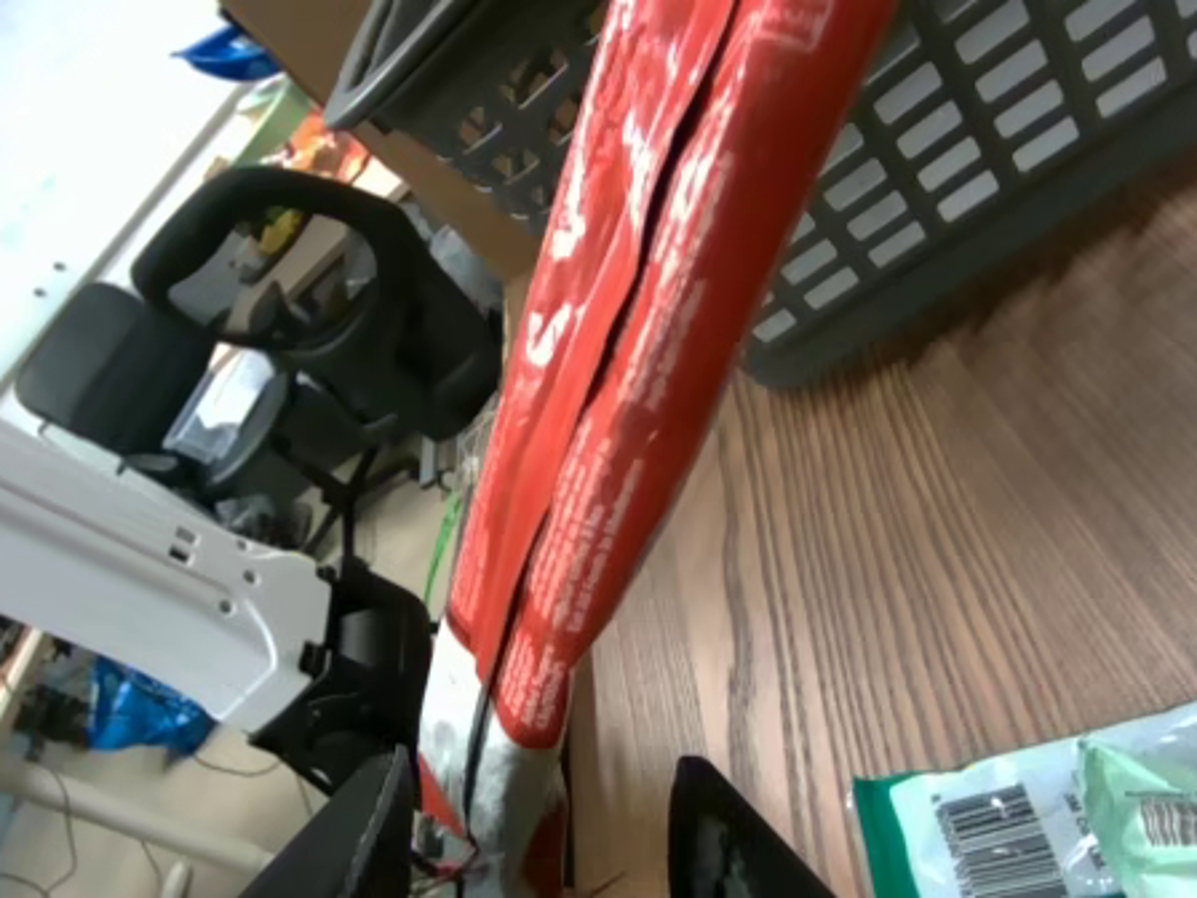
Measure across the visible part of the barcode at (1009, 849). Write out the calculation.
Real size ≈ 2.8 cm
Endpoints: (958, 865), (1045, 839)
Size in pixels = √((1045 − 958)² + (865 − 839)²) = 91 px
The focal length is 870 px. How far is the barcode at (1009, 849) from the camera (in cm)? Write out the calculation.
Depth = focal length × real size ÷ size in pixels = 870 × 2.8 ÷ 91 = 26.8 cm
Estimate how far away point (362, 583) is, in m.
0.40
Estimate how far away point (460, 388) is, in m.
1.67
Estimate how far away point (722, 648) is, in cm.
42.8
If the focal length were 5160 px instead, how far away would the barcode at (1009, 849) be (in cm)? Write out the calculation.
Depth = focal length × real size ÷ size in pixels = 5160 × 2.8 ÷ 91 = 158.8 cm
